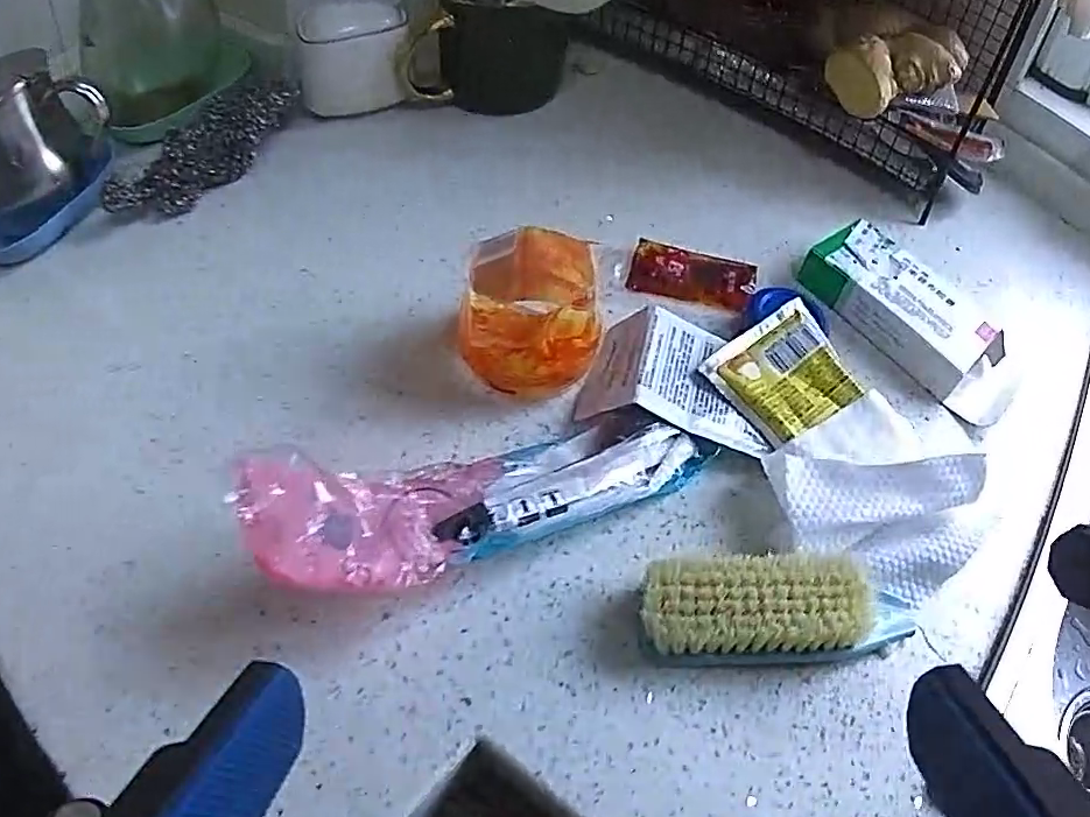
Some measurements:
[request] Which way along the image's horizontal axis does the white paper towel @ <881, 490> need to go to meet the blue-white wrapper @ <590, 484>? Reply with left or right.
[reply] left
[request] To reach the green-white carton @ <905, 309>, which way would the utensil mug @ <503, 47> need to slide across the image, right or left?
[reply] right
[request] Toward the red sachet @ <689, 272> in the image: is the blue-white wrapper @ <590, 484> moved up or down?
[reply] up
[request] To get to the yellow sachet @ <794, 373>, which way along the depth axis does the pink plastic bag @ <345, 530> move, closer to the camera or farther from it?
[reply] farther
